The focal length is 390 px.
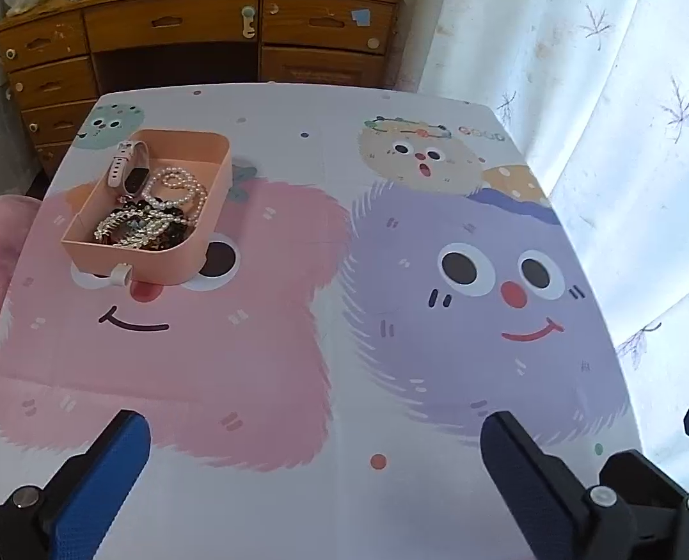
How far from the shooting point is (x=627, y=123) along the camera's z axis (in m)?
0.331

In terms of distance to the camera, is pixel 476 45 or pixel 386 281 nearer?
pixel 386 281

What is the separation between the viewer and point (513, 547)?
10.07 inches

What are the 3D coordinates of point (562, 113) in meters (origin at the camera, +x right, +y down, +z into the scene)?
(0.308, -0.233, 0.455)

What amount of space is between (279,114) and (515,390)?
460 mm

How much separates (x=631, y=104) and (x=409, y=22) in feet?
2.226

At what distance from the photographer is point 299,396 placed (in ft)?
1.009

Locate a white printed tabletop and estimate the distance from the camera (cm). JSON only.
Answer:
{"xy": [327, 530], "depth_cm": 25.1}

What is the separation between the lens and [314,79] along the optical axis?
1015mm

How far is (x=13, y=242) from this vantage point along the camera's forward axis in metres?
0.516

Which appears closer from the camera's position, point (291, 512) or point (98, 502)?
point (98, 502)

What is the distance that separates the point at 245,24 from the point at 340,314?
894mm

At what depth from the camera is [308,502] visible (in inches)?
10.27

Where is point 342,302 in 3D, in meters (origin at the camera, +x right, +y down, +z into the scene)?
(-0.002, 0.020, 0.362)

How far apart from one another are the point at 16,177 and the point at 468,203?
155.4cm

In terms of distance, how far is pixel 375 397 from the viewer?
317 mm

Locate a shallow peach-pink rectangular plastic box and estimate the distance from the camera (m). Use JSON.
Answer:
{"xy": [173, 268], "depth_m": 0.327}

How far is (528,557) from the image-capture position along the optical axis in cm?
25.2

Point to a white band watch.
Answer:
(124, 164)

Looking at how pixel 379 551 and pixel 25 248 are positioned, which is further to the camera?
pixel 25 248
